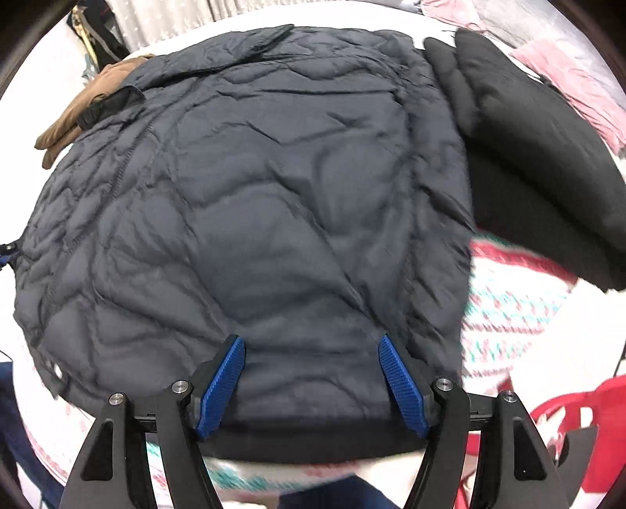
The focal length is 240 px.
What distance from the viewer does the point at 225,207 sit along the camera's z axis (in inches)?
5.40

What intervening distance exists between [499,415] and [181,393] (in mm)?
109

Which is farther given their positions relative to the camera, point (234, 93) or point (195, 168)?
point (234, 93)

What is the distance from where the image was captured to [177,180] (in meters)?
0.149

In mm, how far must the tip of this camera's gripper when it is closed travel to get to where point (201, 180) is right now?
133

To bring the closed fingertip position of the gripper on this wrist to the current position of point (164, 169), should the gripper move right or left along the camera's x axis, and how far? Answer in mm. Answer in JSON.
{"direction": "left", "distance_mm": 126}

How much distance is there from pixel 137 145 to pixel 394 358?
0.970 feet

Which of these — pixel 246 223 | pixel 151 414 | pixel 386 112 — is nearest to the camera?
pixel 151 414

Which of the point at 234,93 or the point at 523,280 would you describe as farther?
the point at 234,93

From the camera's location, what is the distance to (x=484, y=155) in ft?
0.522

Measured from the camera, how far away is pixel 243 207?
0.137 metres

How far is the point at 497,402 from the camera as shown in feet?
0.196

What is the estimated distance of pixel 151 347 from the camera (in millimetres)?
121

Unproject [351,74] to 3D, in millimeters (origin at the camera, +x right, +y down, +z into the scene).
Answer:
(42, -235, 207)

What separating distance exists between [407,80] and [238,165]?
9.21 inches

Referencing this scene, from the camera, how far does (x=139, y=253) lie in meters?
0.133

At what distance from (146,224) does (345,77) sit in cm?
25.3

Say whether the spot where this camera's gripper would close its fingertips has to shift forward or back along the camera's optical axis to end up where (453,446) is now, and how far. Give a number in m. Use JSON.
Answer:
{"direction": "back", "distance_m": 0.084}

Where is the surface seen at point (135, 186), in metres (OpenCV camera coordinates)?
(-0.156, -0.078, 0.155)

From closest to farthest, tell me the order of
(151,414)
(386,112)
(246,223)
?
(151,414) → (246,223) → (386,112)

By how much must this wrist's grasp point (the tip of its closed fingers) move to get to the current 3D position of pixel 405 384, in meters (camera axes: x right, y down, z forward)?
(0.033, 0.005, -0.047)

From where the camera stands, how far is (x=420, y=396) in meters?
0.070

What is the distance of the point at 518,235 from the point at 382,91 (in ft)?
0.652

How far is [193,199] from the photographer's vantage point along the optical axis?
0.141 meters

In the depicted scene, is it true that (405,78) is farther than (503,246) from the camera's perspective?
Yes

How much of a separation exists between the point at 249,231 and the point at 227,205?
2.6 cm

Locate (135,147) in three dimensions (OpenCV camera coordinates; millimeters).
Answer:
(-192, -137, 175)
